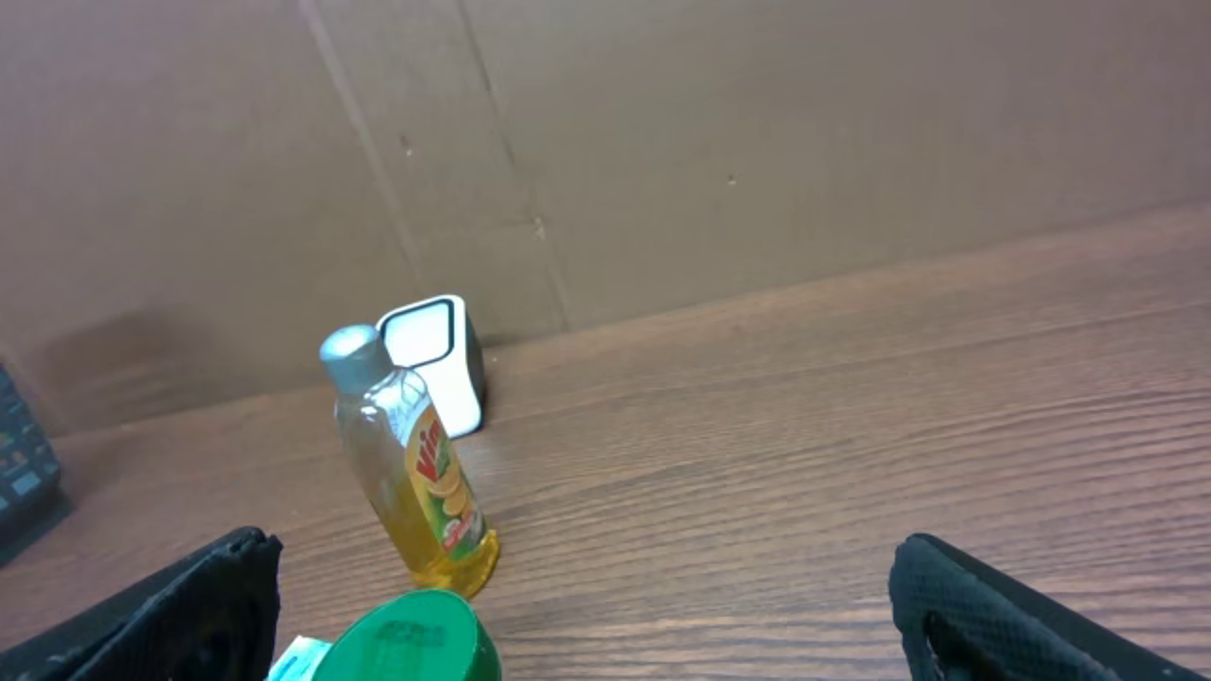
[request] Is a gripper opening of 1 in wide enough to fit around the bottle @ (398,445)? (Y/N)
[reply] N
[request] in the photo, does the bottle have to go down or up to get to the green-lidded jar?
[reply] down
